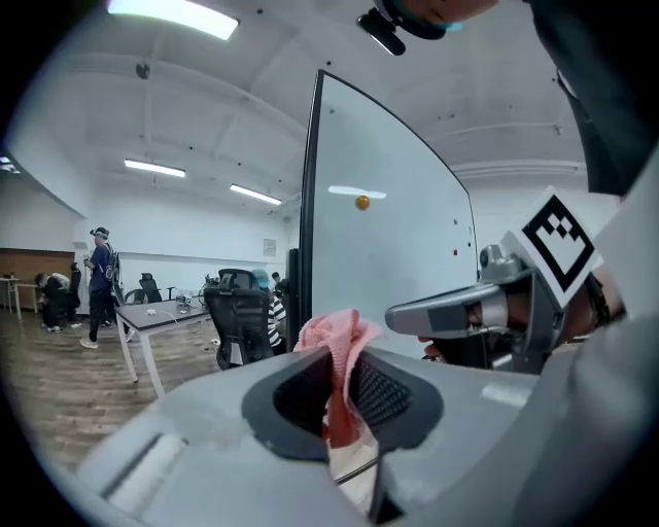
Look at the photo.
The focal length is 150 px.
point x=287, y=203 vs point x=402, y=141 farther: Point x=287, y=203.
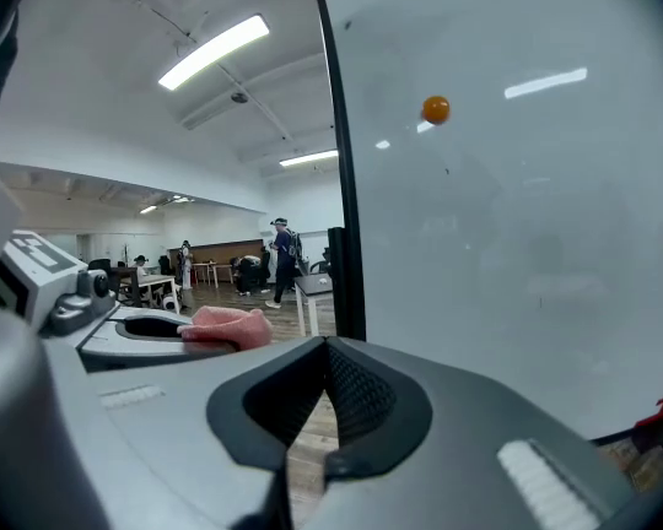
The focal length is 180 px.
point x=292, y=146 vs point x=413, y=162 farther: Point x=292, y=146.
